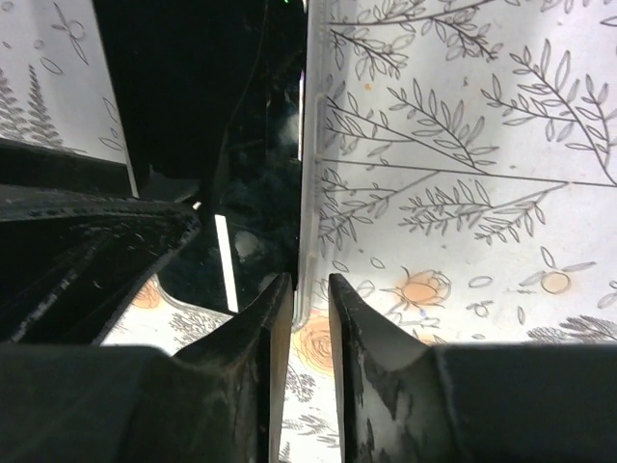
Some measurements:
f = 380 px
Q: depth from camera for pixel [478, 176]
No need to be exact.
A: 5 in.
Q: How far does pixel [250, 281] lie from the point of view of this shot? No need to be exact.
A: 6 in.
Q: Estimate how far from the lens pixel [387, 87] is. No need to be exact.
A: 5 in.
